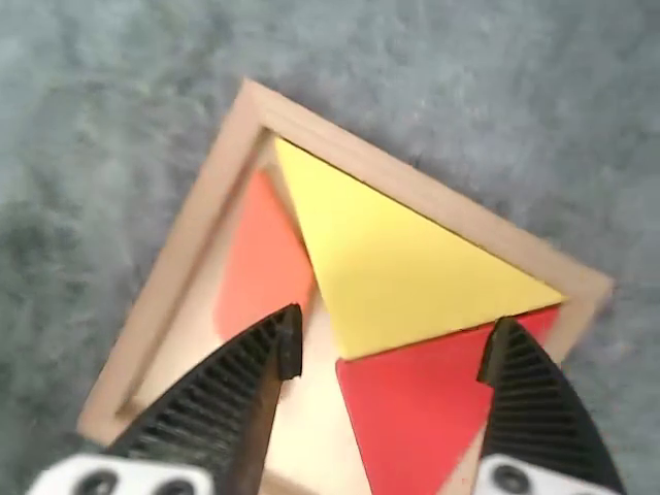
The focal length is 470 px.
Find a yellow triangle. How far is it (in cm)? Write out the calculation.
Location: (402, 283)
Edge pixels: (343, 357), (421, 216)
Span in pixels = sqrt((421 - 343)^2 + (357 - 216)^2) = 161 px
True span ≈ 4.8 cm
Depth = focal length * true span / span in pixels = 470 * 4.8 / 161 = 14.0 cm
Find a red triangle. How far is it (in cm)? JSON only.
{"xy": [418, 404], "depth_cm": 14.0}
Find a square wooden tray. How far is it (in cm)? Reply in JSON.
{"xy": [168, 334], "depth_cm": 15.1}
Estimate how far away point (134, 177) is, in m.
0.145
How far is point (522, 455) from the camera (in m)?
0.079
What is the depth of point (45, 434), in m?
0.159
